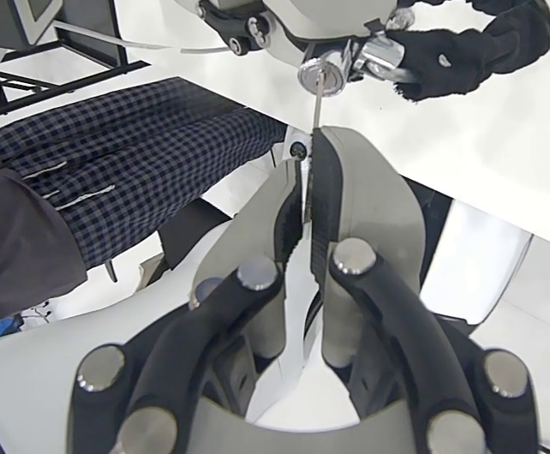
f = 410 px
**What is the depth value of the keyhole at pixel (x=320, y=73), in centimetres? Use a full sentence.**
Seen from the camera, the keyhole at pixel (x=320, y=73) lies at a depth of 14.6 centimetres.

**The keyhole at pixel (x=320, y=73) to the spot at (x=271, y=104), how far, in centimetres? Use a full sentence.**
Taking depth into account, the keyhole at pixel (x=320, y=73) and the spot at (x=271, y=104) are 46.8 centimetres apart.

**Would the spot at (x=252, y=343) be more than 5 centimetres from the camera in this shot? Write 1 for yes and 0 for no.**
1

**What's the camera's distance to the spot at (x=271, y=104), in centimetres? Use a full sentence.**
From the lens, the spot at (x=271, y=104) is about 59.7 centimetres away.

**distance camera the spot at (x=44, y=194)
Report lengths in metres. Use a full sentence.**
From the lens, the spot at (x=44, y=194) is about 0.832 metres away.

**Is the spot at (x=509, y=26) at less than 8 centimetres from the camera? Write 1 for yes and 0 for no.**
0

